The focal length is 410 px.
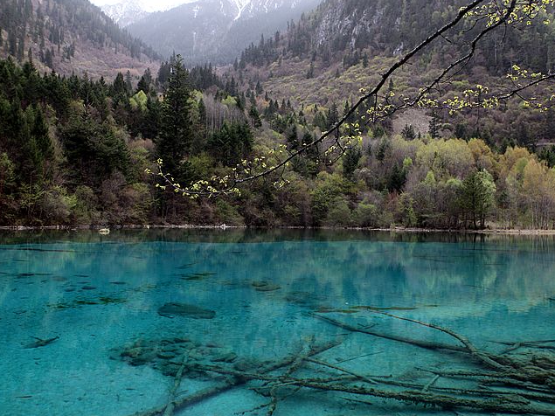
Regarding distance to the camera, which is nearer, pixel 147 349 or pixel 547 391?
pixel 547 391

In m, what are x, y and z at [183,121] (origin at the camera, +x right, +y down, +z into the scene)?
(-13.94, -12.75, 60.39)

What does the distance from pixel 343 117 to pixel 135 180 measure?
185 ft

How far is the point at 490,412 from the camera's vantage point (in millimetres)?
4999

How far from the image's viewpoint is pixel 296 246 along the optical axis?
112ft

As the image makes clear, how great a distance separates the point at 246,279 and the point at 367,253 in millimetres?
15884

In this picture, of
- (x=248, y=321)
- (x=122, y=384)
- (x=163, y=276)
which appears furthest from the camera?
(x=163, y=276)

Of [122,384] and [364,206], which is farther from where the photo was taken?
[364,206]

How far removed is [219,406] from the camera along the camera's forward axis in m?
4.92

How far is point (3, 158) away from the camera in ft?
130

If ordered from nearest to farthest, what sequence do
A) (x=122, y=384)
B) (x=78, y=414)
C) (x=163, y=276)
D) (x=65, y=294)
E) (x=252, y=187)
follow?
(x=78, y=414) < (x=122, y=384) < (x=65, y=294) < (x=163, y=276) < (x=252, y=187)

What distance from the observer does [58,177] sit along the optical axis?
46422 mm

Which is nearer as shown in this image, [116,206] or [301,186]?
[116,206]

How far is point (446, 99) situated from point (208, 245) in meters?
27.1

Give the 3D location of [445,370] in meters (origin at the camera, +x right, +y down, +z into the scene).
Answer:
(2.53, 2.47, 6.53)

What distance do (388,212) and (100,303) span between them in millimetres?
67877

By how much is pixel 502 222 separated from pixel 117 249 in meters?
69.2

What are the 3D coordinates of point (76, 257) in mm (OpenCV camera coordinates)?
(-10530, 2585, 20680)

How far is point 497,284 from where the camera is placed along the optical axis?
16562 millimetres

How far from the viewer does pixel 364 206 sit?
74210mm

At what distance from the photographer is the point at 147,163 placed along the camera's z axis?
59.4m

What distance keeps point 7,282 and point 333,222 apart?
216ft

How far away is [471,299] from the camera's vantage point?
43.3ft
